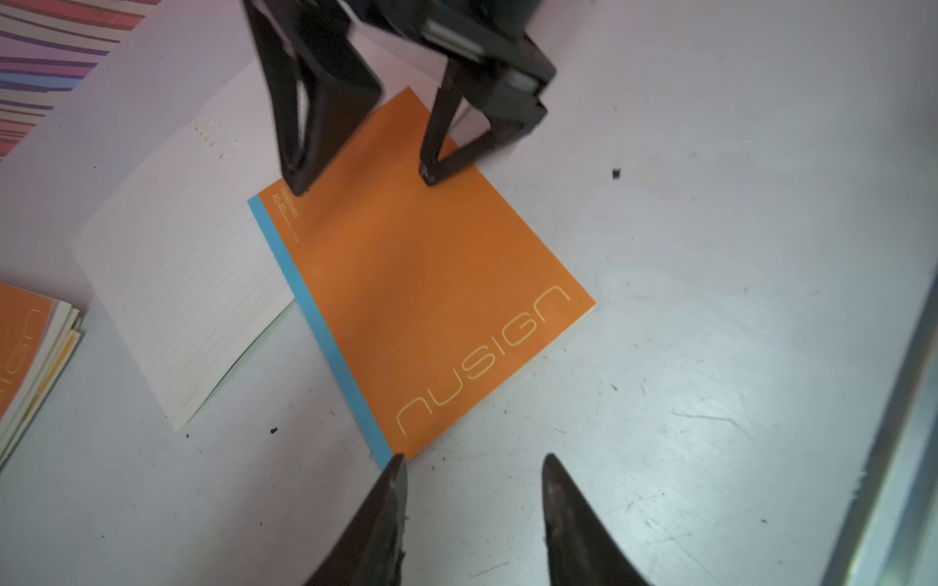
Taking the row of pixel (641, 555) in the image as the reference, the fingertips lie above it.
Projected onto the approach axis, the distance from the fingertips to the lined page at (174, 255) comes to 0.178 m.
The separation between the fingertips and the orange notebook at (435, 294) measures 0.128 m.
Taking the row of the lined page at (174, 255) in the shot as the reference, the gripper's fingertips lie below it.
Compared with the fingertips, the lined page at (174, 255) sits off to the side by 0.233 m left.
